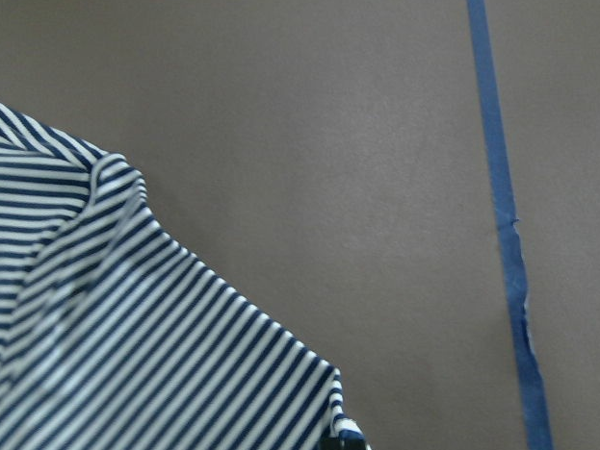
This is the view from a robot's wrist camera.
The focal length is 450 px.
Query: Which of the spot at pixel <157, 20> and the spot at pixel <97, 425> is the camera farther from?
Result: The spot at pixel <157, 20>
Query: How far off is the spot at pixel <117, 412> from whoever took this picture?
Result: 0.173 meters
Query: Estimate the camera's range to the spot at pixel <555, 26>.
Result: 0.250 meters
